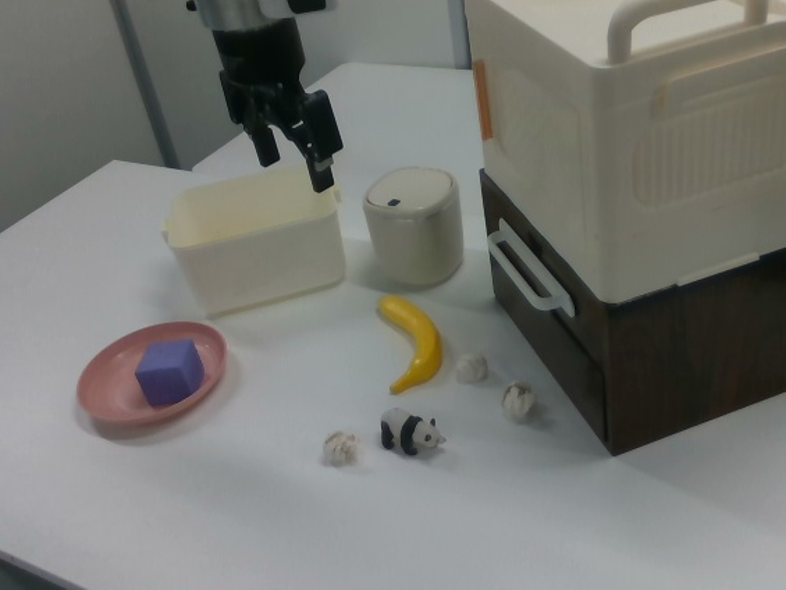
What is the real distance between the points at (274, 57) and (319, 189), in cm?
13.5
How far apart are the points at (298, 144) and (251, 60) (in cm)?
8.9
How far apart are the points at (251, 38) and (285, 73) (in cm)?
4.3
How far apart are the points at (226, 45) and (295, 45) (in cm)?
6.1
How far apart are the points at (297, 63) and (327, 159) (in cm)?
9.3
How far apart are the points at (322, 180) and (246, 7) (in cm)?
17.4
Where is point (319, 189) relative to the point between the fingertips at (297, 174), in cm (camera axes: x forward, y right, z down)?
-3.8, 2.8, 1.8
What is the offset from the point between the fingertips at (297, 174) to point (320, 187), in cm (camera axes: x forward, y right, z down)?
-3.8, 3.0, 1.6
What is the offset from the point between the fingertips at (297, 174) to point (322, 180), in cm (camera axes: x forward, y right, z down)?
-4.7, 3.2, 1.0
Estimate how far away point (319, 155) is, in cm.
77.4
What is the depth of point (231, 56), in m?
0.746
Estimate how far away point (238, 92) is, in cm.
84.2
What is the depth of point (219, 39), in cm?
74.4
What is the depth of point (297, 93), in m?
0.773
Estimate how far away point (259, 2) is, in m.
0.712
